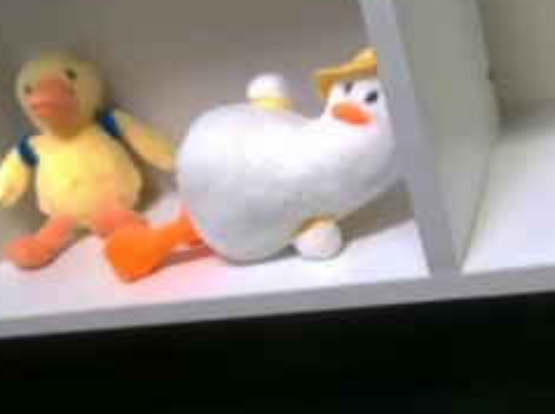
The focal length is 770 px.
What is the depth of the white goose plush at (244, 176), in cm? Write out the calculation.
Physical size ≈ 7.6 cm
Edge pixels: (227, 106), (265, 258)
Apparent size = √((265 - 227)² + (258 - 106)²) = 157 px
Distance = focal length × physical size / apparent size = 770 × 7.6 / 157 = 37.3 cm
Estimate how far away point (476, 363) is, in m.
0.405
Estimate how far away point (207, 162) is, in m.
0.361
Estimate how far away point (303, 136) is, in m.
0.351
